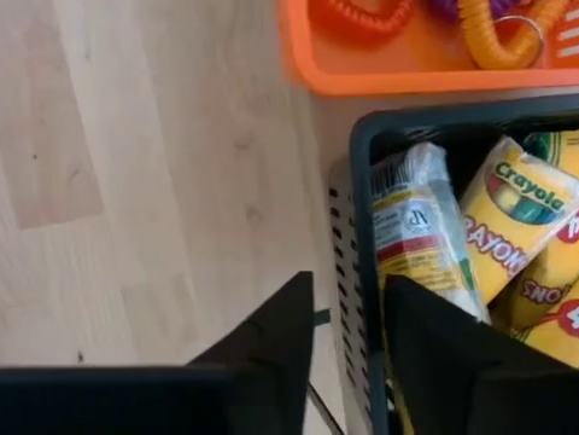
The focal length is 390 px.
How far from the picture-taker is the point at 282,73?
28.6 cm

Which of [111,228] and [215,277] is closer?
[111,228]

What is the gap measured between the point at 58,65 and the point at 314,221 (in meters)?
0.197

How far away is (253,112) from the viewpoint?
0.283 m

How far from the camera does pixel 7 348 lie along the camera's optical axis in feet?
0.829

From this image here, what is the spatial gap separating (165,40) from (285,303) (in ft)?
0.779

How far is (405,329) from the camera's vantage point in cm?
8.4

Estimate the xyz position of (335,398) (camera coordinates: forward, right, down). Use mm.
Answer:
(330, 40, 154)

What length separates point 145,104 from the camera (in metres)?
0.261

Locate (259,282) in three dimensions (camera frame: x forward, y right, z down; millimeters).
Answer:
(299, -22, 49)

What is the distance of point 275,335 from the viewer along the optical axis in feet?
0.225

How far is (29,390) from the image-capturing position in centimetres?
3.6

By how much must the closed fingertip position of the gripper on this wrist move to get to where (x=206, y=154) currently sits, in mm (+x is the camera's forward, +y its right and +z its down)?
(168, -74, -63)

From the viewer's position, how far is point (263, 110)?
28.5cm

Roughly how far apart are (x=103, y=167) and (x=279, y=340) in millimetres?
231

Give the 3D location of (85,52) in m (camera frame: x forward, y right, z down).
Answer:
(0.247, -0.127, -0.102)

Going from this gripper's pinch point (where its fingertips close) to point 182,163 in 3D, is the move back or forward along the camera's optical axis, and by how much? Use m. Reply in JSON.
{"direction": "forward", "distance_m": 0.164}

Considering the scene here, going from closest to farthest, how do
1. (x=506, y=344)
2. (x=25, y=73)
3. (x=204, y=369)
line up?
(x=204, y=369), (x=506, y=344), (x=25, y=73)

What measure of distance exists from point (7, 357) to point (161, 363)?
9.2 centimetres

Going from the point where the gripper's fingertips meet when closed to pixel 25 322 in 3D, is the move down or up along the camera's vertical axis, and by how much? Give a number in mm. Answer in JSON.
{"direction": "down", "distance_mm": 47}

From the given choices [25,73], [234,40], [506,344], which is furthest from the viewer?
[234,40]

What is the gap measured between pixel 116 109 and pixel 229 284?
0.464 ft

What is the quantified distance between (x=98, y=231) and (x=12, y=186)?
5.4cm

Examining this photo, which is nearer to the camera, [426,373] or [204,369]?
[204,369]

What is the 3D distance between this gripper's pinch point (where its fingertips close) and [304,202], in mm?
197

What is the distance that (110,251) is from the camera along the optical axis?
0.869 feet
